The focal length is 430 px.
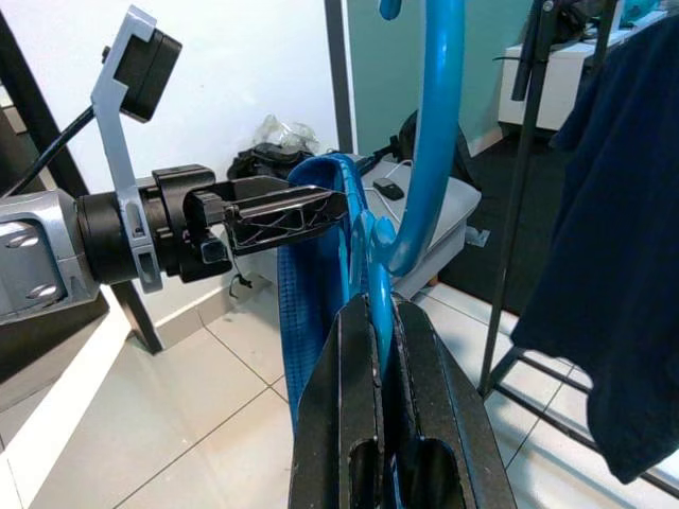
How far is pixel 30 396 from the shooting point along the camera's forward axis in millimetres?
1070

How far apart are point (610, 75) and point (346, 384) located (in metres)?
0.65

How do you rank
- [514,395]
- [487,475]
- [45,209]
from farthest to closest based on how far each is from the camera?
[514,395] → [45,209] → [487,475]

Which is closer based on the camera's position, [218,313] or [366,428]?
[366,428]

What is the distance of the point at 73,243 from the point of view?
0.19 metres

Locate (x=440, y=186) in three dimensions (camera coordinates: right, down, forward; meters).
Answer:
(0.016, -0.010, 0.068)

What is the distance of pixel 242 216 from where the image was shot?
196 mm

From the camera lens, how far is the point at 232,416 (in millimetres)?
996

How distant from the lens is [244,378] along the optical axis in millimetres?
1070

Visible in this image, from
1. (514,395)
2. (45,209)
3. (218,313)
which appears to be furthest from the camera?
(218,313)

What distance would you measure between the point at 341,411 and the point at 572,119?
0.70 meters

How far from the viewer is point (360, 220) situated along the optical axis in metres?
0.11

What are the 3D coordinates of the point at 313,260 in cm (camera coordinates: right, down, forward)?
(-1.4, 0.7, 22.8)

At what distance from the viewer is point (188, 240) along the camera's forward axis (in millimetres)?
210

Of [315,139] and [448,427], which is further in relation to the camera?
[315,139]

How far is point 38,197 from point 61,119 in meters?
0.84

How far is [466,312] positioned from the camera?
3.859 feet

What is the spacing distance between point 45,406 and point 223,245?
1.11 meters

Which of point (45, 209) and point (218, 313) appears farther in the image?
point (218, 313)

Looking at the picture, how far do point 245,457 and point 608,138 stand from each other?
890 mm

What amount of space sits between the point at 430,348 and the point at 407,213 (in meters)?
0.03

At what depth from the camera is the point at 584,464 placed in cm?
84.5

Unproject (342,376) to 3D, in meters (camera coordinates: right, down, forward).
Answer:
(0.000, 0.022, 0.072)
